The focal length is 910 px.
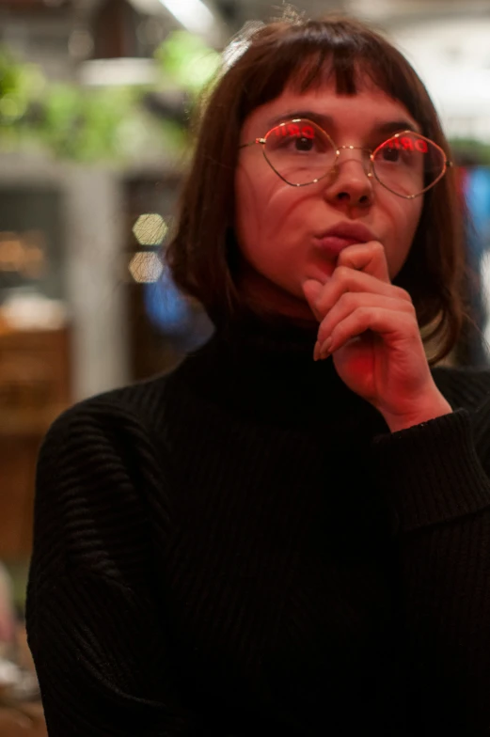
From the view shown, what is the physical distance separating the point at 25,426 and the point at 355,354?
490cm

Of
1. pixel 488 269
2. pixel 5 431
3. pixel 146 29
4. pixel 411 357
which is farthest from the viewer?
pixel 5 431

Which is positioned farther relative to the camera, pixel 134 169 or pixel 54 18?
pixel 134 169

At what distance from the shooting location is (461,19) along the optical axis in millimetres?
4516

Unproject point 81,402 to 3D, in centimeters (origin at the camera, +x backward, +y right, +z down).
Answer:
(-107, -19, 4)

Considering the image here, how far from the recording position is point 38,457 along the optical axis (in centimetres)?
108

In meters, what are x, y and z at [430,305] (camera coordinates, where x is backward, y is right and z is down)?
(-1.14, 0.23, -0.08)

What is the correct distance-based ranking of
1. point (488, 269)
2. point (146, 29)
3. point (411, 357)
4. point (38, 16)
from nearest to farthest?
point (411, 357) < point (488, 269) < point (38, 16) < point (146, 29)

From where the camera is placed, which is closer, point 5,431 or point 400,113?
point 400,113

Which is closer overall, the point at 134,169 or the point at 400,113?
the point at 400,113

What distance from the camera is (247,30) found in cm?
112

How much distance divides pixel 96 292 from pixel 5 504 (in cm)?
174

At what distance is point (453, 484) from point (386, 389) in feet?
0.41

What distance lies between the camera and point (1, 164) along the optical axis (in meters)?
6.48

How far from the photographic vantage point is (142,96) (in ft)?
17.6

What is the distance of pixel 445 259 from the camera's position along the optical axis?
1.14 m

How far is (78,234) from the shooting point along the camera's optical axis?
6.62 meters

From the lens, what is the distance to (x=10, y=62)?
4.35 metres

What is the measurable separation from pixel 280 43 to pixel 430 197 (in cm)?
26

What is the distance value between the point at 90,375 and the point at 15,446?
1079 mm

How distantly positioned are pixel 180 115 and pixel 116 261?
3.45ft

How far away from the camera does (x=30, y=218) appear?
6.51m

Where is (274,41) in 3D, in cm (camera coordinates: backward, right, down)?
(-105, 3, -38)
